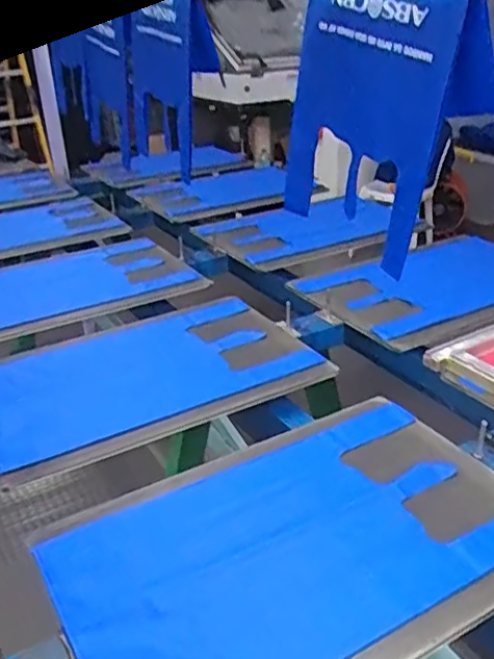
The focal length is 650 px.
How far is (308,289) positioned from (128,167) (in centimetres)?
101.9

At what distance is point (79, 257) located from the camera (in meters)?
1.76

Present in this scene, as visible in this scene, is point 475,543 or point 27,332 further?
point 27,332

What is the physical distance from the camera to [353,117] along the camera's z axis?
1074 mm

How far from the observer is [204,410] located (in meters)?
1.08

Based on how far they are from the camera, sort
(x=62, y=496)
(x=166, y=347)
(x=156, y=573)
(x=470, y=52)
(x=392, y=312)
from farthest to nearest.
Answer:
1. (x=62, y=496)
2. (x=392, y=312)
3. (x=166, y=347)
4. (x=470, y=52)
5. (x=156, y=573)

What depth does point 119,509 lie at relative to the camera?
86.2 cm

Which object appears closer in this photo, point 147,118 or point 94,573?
point 94,573

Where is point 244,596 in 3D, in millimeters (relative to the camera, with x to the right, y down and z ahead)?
(-2, 308, 737)

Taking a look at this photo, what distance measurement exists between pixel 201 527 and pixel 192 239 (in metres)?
1.27

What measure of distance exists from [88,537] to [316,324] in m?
0.72

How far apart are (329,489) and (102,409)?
0.43m

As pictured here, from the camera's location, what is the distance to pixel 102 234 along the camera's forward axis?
1.95 m

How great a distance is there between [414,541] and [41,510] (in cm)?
167.8

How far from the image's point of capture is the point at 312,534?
2.659ft

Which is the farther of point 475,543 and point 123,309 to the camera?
point 123,309

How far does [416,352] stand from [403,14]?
617 millimetres

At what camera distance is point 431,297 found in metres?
1.46

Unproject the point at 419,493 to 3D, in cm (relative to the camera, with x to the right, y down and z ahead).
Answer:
(23.9, 22.7, 88.3)

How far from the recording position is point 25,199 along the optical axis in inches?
85.60

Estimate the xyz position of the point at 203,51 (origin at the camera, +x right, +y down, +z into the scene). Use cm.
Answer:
(-10.1, -64.5, 154.0)

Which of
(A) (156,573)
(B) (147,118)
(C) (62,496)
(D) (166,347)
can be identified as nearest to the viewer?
(A) (156,573)

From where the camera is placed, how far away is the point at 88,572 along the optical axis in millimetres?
775
